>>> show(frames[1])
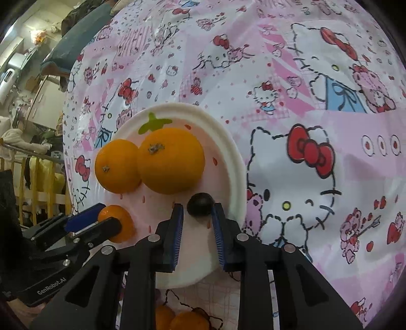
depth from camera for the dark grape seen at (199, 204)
roughly 13.1 centimetres
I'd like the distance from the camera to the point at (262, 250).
roughly 6.6 centimetres
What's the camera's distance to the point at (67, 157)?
roughly 31.4 centimetres
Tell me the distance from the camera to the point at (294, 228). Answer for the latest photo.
roughly 9.4 centimetres
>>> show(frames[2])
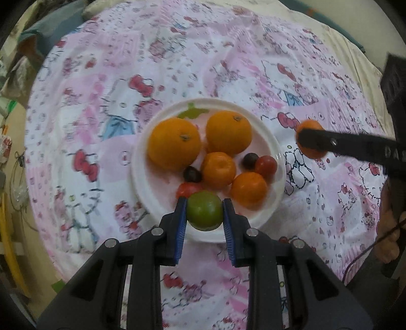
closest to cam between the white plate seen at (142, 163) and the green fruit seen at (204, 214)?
the green fruit
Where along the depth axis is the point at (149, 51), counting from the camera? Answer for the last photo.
roughly 27.5 centimetres
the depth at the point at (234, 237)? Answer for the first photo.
roughly 7.9 centimetres
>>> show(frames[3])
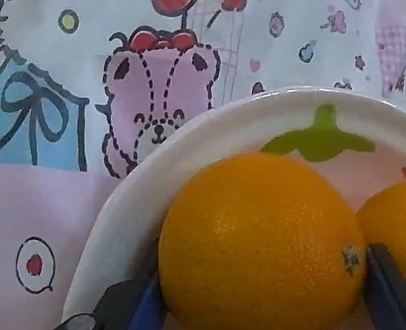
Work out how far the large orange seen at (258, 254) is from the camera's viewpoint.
roughly 8.9 centimetres
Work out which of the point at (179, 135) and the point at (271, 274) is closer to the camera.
the point at (271, 274)
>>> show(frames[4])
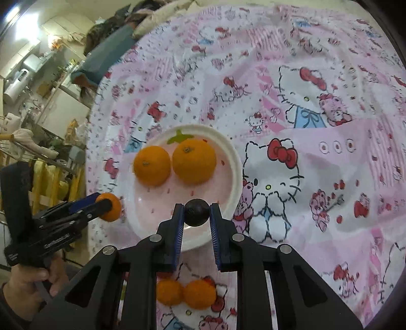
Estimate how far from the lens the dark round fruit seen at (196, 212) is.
roughly 12.6 centimetres
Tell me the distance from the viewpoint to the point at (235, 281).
roughly 15.4 centimetres
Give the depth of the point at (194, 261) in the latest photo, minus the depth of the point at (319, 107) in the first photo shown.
9.4 centimetres
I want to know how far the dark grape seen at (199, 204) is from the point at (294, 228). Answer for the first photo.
roughly 8.1 centimetres
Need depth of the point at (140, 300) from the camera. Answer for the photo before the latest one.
roughly 9.2 centimetres
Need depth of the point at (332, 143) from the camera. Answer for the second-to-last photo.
roughly 14.8 centimetres
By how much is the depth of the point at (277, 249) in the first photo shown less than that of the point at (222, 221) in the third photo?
2.6 centimetres
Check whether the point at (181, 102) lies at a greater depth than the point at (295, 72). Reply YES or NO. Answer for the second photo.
NO
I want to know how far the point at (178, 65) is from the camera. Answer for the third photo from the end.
roughly 24.4 centimetres
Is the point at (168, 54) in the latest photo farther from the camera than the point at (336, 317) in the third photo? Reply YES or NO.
YES
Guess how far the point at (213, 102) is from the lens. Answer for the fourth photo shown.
roughly 25.8 centimetres
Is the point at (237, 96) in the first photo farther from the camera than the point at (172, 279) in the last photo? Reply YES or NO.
NO
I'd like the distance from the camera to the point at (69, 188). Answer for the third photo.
roughly 12.5 centimetres
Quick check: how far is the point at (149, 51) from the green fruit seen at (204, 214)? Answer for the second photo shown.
roughly 36.0 centimetres
